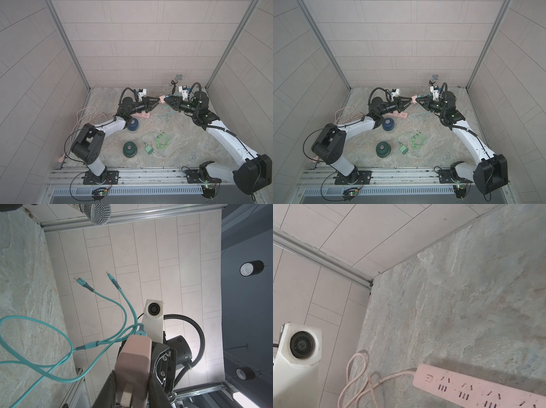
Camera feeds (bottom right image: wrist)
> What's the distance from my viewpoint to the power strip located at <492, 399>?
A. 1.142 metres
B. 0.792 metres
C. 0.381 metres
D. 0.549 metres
C. 0.381 metres
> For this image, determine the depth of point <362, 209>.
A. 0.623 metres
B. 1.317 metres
A. 0.623 metres
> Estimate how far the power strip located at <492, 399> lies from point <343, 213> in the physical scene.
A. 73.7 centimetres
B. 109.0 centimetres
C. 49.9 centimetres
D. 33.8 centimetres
C. 49.9 centimetres
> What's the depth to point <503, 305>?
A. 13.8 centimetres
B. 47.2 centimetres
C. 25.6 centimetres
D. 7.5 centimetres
B. 47.2 centimetres
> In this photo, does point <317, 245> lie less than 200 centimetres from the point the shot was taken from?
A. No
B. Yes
B. Yes
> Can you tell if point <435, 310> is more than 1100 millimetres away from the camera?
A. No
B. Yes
A. No
